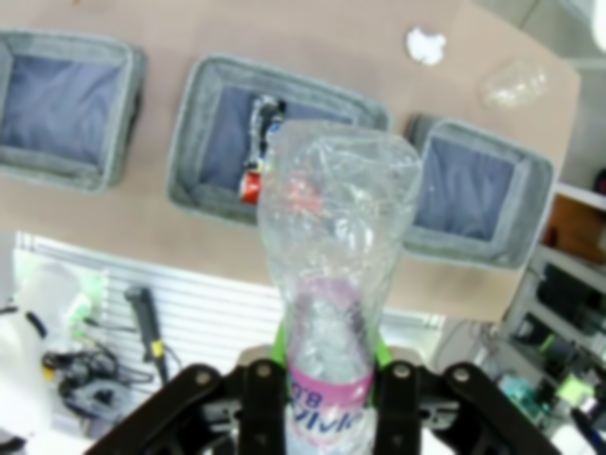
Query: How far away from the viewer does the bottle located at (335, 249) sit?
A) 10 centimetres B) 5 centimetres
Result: A) 10 centimetres
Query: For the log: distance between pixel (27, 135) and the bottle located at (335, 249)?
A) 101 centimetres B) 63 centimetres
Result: B) 63 centimetres
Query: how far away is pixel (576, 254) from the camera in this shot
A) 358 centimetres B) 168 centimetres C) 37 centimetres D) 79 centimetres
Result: B) 168 centimetres
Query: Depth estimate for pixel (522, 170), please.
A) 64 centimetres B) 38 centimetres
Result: A) 64 centimetres
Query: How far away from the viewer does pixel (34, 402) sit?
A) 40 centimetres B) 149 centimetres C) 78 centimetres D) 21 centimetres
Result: A) 40 centimetres
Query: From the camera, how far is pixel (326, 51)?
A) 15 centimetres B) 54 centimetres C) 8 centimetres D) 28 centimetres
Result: B) 54 centimetres
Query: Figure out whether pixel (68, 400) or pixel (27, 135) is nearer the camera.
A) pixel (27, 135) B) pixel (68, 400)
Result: A) pixel (27, 135)
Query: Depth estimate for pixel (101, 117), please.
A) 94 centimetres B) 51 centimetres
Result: B) 51 centimetres
